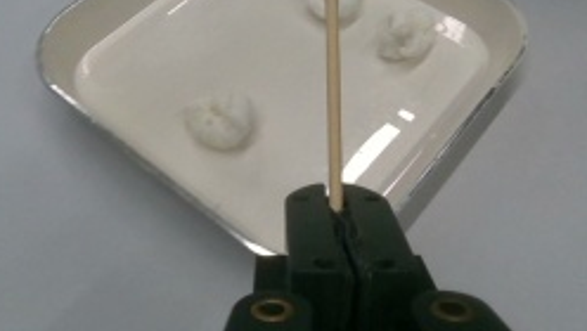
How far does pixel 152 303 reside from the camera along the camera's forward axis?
16.3 centimetres

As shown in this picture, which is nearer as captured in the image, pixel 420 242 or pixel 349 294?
pixel 349 294

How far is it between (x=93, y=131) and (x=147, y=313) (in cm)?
7.7

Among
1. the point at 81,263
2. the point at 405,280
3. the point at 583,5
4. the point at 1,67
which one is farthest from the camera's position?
the point at 583,5

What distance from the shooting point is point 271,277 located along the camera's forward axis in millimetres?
85

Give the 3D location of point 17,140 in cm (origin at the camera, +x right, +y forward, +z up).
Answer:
(-10.5, 19.4, 0.9)

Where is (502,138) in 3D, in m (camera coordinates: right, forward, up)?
(0.081, 0.201, 0.010)

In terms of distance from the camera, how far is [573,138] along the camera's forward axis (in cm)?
20.2

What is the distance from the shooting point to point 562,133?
0.668 ft

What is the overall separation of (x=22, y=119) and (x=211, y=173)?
3.15 inches

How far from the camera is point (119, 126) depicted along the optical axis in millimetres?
196

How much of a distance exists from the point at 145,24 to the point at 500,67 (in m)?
0.15

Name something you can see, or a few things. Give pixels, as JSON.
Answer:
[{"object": "thin wooden skewer", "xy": [330, 57]}]

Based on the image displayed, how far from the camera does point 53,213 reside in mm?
178

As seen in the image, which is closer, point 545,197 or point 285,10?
point 545,197

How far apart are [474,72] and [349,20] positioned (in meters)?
0.06

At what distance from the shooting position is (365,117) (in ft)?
0.66

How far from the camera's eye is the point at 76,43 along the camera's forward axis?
208mm
